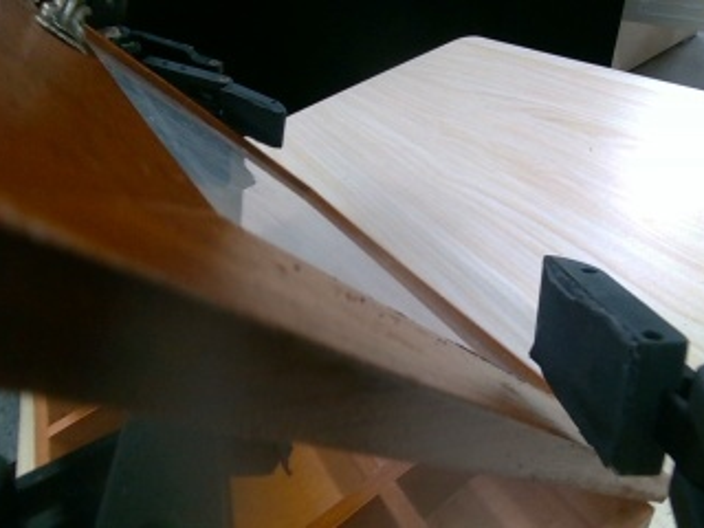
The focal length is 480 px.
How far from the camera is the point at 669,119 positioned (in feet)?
1.27

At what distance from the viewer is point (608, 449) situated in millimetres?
74

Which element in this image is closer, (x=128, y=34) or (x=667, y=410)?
(x=667, y=410)

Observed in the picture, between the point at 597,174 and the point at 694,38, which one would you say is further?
the point at 694,38

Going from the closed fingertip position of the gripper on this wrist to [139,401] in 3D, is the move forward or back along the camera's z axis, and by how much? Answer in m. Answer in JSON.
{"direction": "back", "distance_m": 0.064}

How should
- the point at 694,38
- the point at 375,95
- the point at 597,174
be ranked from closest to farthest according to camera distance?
the point at 597,174 → the point at 375,95 → the point at 694,38

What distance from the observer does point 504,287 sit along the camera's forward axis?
0.30m

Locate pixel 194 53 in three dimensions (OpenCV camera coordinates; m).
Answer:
(-0.094, -0.126, 0.292)

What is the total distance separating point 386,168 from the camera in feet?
1.48

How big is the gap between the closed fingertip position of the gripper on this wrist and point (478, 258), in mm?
230

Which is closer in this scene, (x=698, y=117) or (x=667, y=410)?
(x=667, y=410)

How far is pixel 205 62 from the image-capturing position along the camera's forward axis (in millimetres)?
286

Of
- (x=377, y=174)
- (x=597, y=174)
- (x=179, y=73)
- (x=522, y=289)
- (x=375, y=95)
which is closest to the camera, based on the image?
(x=179, y=73)

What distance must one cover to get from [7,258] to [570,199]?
36.9cm

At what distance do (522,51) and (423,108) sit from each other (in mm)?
163

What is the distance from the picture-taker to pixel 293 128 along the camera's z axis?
0.57m

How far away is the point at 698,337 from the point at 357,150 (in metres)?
0.34

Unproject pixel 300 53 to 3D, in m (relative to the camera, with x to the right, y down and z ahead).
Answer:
(-0.101, -0.419, 0.959)

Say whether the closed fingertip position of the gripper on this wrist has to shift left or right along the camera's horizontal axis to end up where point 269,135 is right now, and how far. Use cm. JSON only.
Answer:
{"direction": "left", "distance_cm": 6.3}

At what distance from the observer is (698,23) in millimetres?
1523

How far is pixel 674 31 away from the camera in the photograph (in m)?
1.86

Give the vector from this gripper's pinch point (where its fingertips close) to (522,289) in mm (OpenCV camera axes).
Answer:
(93, 10, 188)

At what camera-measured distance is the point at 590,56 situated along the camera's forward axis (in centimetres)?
135.7

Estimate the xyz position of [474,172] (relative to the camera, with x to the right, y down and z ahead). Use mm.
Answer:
(106, -79, 408)

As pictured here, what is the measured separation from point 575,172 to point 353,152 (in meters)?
0.22

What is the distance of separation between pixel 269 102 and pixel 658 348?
24.5 centimetres

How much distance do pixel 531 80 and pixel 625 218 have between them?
25.2 centimetres
